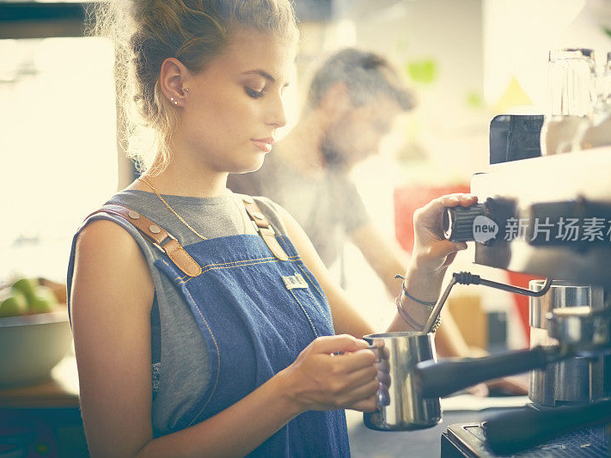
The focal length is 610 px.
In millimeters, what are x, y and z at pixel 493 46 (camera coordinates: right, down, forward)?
(1049, -1015, 3351)

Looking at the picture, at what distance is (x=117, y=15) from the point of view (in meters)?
0.95

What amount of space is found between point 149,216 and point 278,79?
266mm

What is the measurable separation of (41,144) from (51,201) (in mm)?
220

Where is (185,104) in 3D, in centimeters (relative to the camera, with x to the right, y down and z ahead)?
(-17, -18, 87)

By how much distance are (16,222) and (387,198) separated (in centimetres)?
161

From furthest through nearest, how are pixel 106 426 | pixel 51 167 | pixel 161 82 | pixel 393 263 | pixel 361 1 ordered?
pixel 361 1
pixel 51 167
pixel 393 263
pixel 161 82
pixel 106 426

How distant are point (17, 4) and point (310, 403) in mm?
2246

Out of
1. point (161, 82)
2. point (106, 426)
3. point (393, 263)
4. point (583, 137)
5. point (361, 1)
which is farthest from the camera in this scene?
point (361, 1)

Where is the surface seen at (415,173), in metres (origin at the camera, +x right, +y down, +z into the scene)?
(0.63, -0.32, 3.44)

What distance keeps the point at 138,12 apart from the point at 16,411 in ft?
2.68

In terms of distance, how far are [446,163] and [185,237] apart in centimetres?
279

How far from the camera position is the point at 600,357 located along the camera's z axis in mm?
630

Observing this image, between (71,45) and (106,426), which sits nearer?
(106,426)

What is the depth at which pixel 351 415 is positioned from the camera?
1.08 m

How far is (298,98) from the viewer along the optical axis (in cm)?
199

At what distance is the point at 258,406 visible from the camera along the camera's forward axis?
72 cm

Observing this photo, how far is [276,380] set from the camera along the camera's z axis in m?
0.72

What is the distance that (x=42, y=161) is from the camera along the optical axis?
2.33 metres

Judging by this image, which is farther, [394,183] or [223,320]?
[394,183]

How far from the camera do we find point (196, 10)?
2.85ft

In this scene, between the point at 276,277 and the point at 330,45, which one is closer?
the point at 276,277

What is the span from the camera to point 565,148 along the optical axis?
63 centimetres
